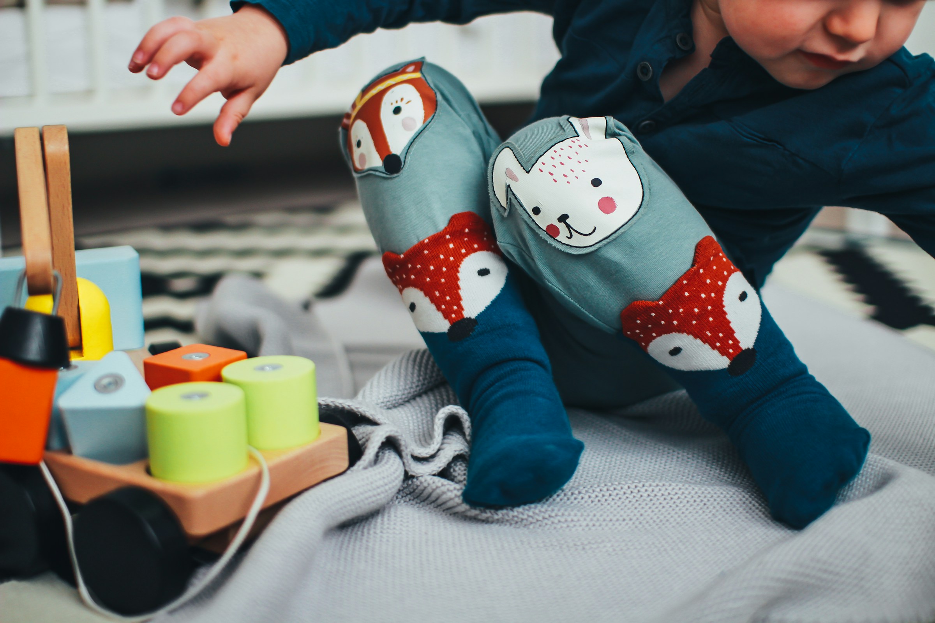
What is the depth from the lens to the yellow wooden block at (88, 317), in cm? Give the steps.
Edge pixels: (39, 295), (98, 360)
True span across the view ≈ 6.1 cm
Apparent span = √((98 − 39)² + (360 − 295)²) = 88 px
Focal length ≈ 750 px
Depth = focal length × true span / apparent span = 750 × 6.1 / 88 = 52.0 cm
